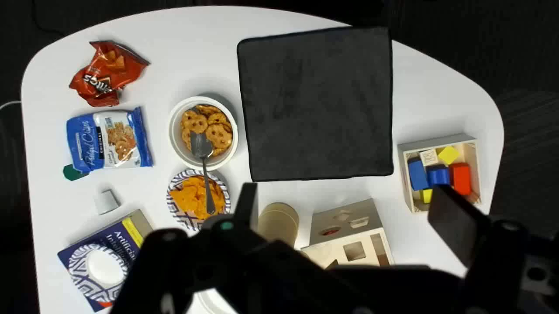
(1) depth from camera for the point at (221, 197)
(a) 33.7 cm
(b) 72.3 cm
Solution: (b)
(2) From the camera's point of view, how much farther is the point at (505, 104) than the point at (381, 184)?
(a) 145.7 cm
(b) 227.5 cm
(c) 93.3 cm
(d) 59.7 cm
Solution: (d)
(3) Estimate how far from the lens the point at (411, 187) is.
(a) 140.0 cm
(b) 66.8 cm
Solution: (b)
